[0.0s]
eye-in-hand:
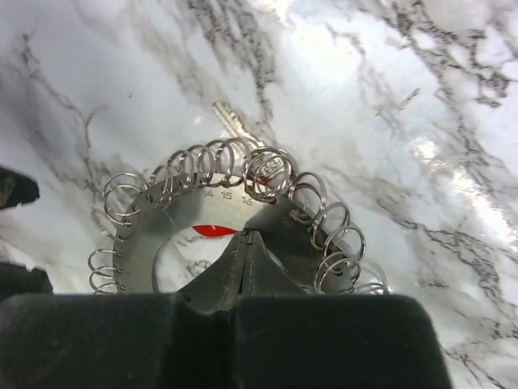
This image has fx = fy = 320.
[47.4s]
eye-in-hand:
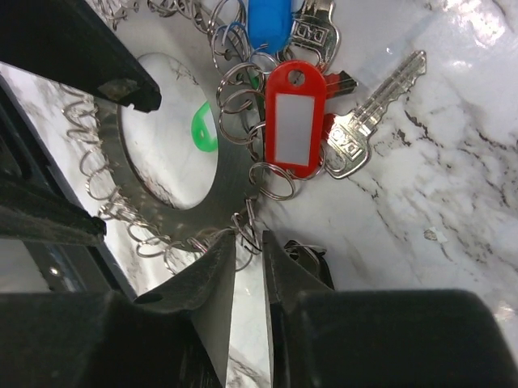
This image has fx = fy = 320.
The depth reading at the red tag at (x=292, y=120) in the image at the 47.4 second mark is 12.1 centimetres.
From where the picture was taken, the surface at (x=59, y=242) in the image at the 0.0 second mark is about 20.1 centimetres away.
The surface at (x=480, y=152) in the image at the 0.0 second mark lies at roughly 12.6 centimetres from the camera.
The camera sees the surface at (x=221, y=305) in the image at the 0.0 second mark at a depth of 6.8 centimetres.
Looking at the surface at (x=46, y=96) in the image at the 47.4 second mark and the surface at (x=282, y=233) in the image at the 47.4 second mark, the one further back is the surface at (x=46, y=96) in the image at the 47.4 second mark.
